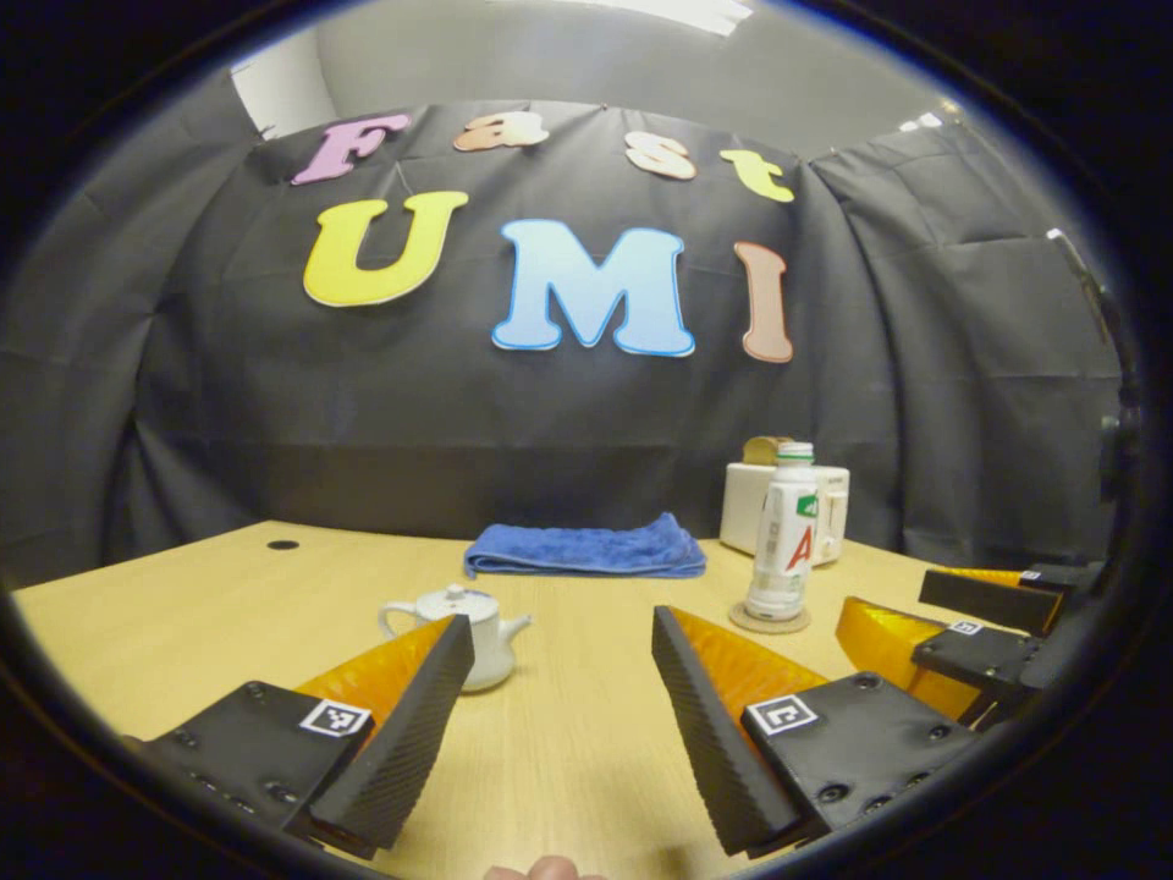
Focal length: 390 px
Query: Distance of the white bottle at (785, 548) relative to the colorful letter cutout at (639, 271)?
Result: About 0.653 m apart.
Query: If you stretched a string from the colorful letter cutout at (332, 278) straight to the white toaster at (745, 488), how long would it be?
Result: Somewhere around 0.946 m.
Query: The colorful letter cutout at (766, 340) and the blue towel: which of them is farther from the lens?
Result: The colorful letter cutout is deeper.
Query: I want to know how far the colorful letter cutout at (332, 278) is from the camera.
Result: Maybe 0.657 m.
